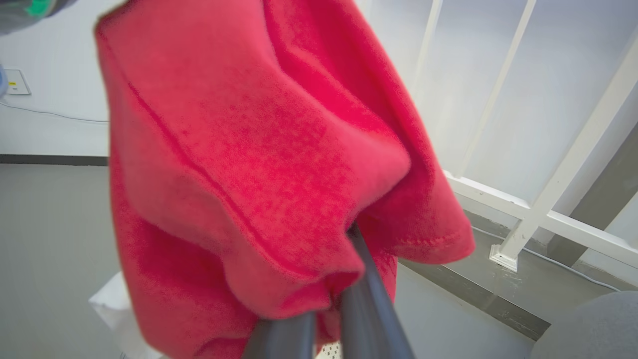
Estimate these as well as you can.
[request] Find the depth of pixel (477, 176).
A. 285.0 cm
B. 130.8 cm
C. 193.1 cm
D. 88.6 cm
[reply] D. 88.6 cm
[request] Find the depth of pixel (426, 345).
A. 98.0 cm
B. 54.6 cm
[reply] B. 54.6 cm
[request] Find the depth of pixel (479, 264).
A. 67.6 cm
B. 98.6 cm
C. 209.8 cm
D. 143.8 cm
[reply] A. 67.6 cm
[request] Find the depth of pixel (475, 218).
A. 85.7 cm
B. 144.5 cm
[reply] A. 85.7 cm
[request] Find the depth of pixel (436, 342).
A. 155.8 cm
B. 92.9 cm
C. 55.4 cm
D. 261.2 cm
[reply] C. 55.4 cm
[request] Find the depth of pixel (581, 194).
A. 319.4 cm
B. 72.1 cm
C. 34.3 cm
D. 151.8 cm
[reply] B. 72.1 cm
